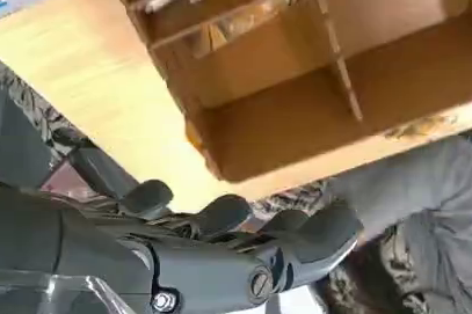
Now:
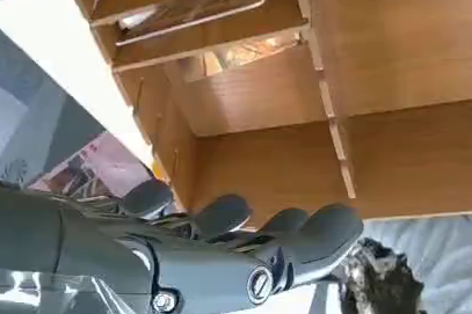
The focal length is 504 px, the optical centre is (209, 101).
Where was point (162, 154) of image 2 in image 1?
[192, 120]
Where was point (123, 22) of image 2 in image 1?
[150, 6]
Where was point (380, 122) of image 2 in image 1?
[361, 60]
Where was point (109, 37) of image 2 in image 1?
[141, 19]
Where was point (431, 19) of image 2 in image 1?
out of view
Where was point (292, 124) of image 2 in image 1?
[288, 79]
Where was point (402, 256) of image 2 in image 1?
hidden
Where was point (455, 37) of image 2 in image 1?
out of view
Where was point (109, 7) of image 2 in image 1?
out of view
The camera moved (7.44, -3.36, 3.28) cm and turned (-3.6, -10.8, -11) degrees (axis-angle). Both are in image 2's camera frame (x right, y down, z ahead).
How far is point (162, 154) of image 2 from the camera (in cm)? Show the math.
Same point in image 1: (192, 120)
Lens distortion: small
Corrected for the turn = (192, 120) rotated by (3.6, 10.8, 11) degrees = (287, 94)
Parallax in x = 287 − 162 = 125 px
Pixels from centre = 287 − 209 = 78 px
Depth = (focal length × move right − pixels from centre × move ahead) / parallax = (504 × 7.44 − 78 × 3.28) / 125 = (3749.76 − 255.84) / 125 = 3493.92 / 125 = 28.0 cm
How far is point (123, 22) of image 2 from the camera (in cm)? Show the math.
Same point in image 1: (150, 6)
Lens distortion: small
Corrected for the turn = (150, 6) rotated by (3.6, 10.8, 11) degrees = (267, -28)
Parallax in x = 267 − 123 = 144 px
Pixels from centre = 267 − 209 = 58 px
Depth = (focal length × move right − pixels from centre × move ahead) / parallax = (504 × 7.44 − 58 × 3.28) / 144 = (3749.76 − 190.24) / 144 = 3559.52 / 144 = 24.7 cm
